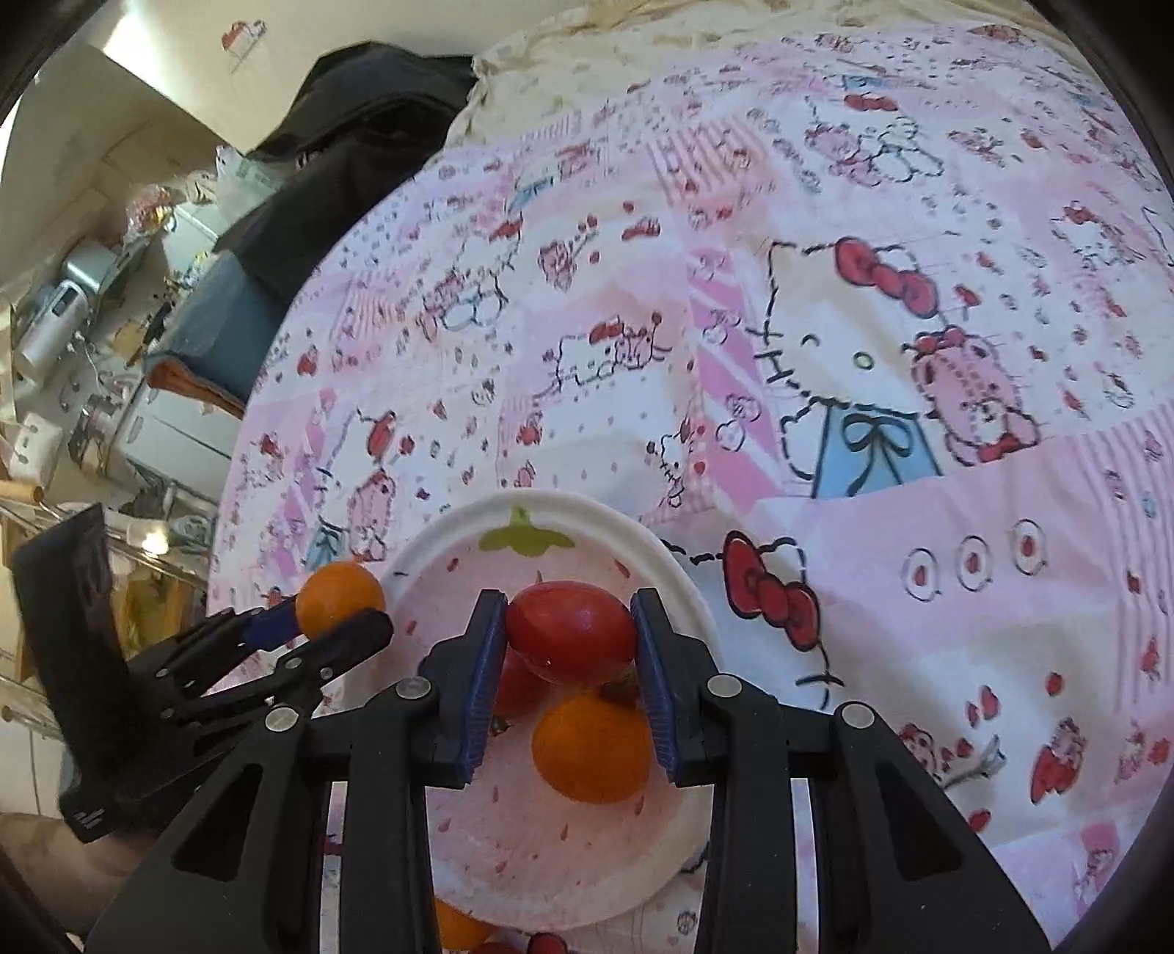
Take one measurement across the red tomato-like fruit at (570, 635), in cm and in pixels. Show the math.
Actual size ≈ 2.7 cm
Edges: (570, 580), (570, 685)
Apparent size = 685 − 580 = 105 px
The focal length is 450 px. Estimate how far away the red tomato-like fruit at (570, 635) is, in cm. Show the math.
Distance = focal length × actual size ÷ apparent size = 450 × 2.7 ÷ 105 = 11.6 cm
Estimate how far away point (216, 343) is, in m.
0.39
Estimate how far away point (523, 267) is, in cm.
30.8
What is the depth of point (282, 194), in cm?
47.9
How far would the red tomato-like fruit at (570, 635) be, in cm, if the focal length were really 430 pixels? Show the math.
Distance = focal length × actual size ÷ apparent size = 430 × 2.7 ÷ 105 = 11.1 cm
